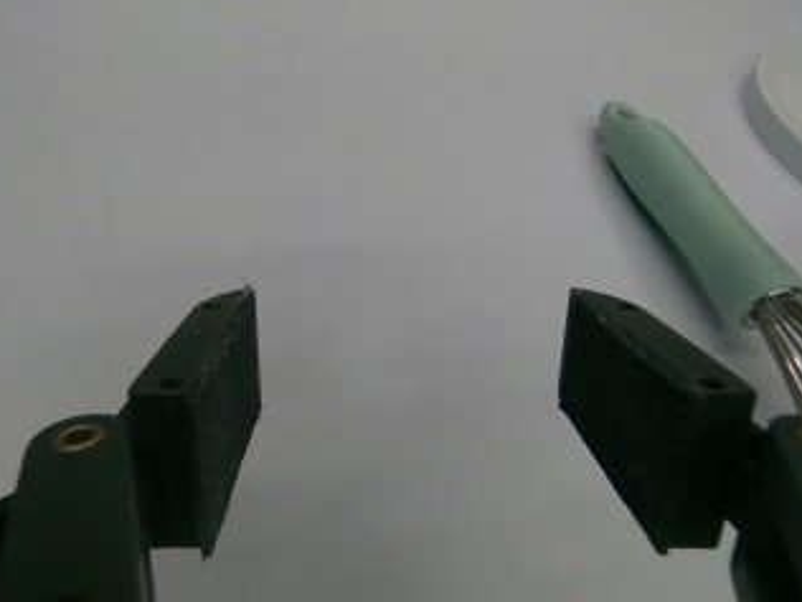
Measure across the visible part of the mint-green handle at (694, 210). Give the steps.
True size ≈ 2.3 cm
Endpoints: (668, 233), (719, 188)
Size in pixels = √((719 − 668)² + (233 − 188)²) = 68 px
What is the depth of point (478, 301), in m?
0.180
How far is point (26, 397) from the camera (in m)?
0.143
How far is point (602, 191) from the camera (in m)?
0.223
